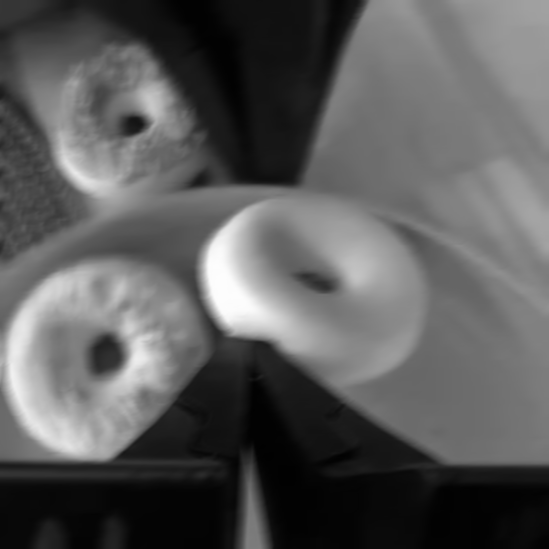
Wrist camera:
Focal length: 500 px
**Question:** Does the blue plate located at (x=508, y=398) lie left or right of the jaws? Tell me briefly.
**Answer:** Right, as far as I can tell.

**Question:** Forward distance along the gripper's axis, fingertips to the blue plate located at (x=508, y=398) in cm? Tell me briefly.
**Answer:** 1.6 centimeters more.

